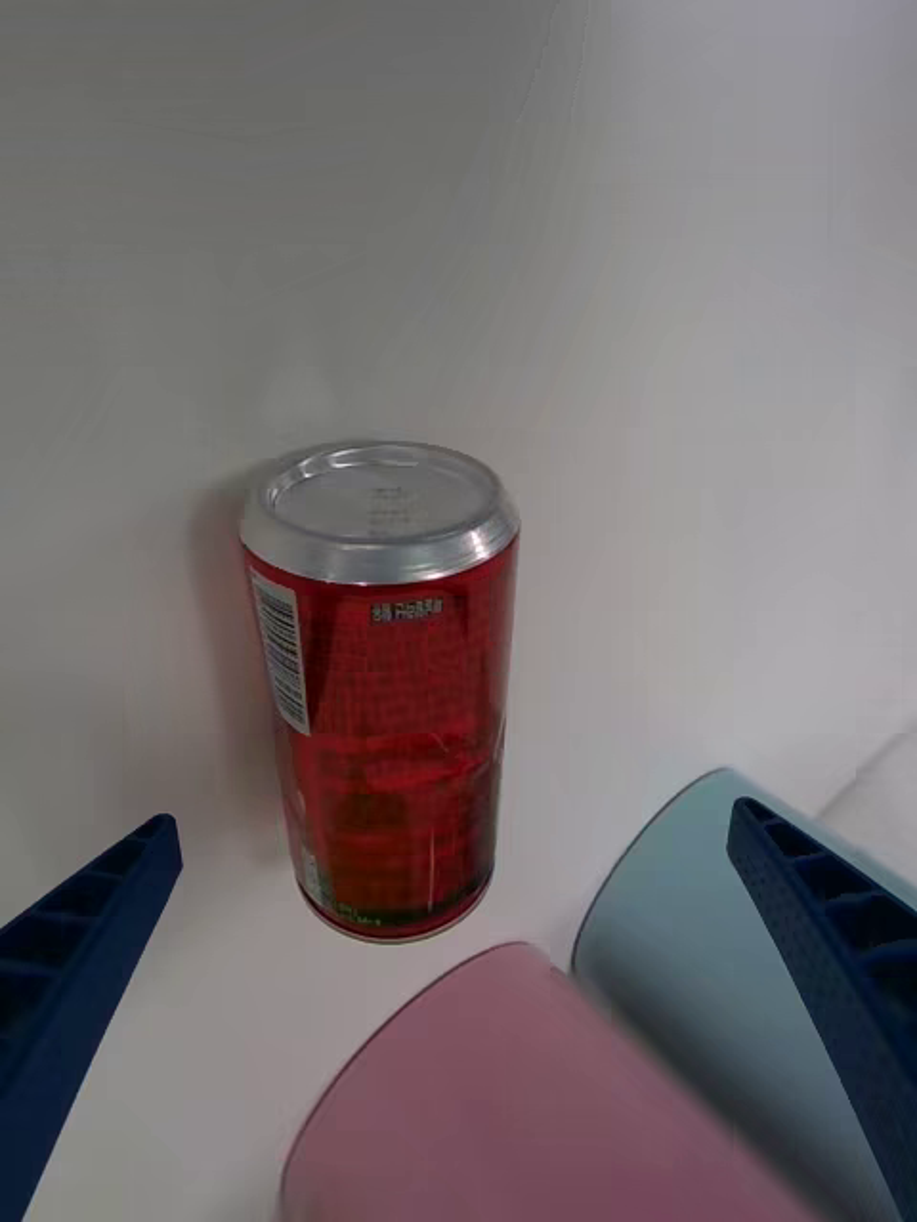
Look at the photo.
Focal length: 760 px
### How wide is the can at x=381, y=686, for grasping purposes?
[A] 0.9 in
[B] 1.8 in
B

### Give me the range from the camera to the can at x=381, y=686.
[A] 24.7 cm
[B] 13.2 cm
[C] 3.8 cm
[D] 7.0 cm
B

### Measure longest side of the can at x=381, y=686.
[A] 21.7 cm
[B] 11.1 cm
B

